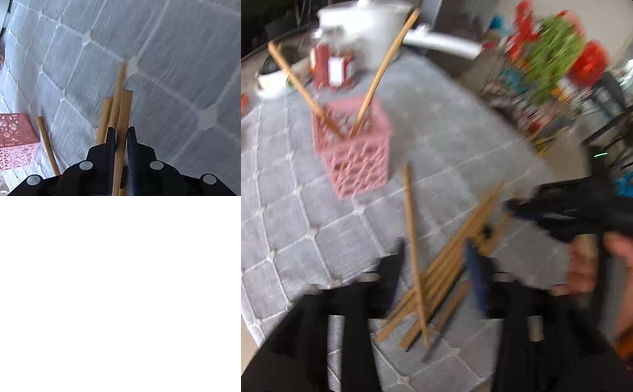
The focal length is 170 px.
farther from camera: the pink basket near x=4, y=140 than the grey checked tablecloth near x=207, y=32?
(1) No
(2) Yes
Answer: (2) Yes
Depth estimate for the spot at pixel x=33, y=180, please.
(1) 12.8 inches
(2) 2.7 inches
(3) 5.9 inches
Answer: (2) 2.7 inches
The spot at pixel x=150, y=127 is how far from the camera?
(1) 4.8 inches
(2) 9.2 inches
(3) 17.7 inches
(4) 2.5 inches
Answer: (1) 4.8 inches
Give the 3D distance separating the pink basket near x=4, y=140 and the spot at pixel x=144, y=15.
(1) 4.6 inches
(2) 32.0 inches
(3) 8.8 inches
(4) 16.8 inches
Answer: (3) 8.8 inches
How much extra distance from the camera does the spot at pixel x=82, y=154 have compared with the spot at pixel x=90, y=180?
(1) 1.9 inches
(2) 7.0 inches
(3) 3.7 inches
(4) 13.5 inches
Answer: (3) 3.7 inches
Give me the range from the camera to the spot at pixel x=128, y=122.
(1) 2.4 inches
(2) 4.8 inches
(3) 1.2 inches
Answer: (2) 4.8 inches
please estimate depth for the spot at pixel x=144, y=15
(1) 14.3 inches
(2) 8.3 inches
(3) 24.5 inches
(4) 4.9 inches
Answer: (4) 4.9 inches
